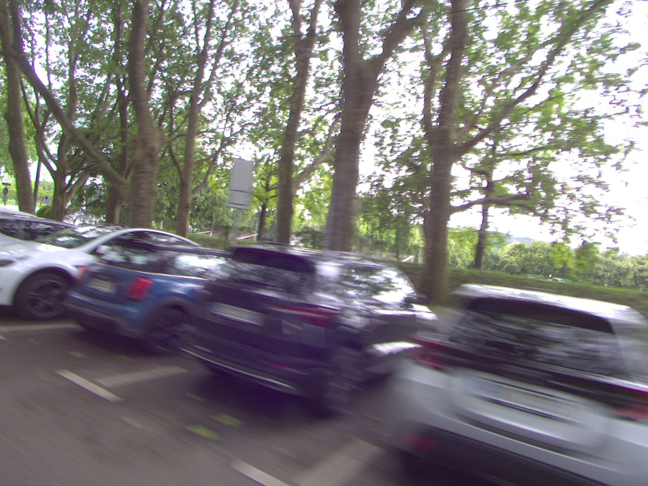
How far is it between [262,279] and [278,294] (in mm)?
298

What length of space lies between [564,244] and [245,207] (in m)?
22.4

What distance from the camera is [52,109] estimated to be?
12.5 meters

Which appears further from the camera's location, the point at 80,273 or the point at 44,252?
the point at 44,252

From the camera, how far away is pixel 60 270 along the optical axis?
21.2 feet

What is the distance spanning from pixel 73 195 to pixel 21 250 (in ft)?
93.5

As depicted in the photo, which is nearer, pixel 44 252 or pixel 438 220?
pixel 44 252

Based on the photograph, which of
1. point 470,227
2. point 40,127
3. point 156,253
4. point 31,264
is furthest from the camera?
point 40,127

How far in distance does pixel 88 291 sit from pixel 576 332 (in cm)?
546

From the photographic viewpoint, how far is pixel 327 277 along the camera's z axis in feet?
12.4

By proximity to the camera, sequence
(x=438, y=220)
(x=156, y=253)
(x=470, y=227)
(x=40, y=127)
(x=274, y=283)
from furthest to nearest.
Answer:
(x=40, y=127), (x=470, y=227), (x=438, y=220), (x=156, y=253), (x=274, y=283)

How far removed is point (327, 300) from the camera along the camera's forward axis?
3.54 meters

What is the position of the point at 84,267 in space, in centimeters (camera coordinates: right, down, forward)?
(-329, 32, 553)

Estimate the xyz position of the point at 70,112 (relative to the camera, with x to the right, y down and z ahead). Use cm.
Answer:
(-801, -396, 1283)

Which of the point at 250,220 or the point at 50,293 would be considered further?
the point at 250,220

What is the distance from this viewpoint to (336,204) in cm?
822

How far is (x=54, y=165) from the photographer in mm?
29178

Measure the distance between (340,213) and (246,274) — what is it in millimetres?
4629

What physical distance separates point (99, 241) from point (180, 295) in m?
2.56

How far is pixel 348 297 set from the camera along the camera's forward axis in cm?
393

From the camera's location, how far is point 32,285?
5892 mm

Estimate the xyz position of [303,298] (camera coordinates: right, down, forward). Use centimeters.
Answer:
(-18, 47, 352)

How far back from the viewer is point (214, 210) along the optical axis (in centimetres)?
4181
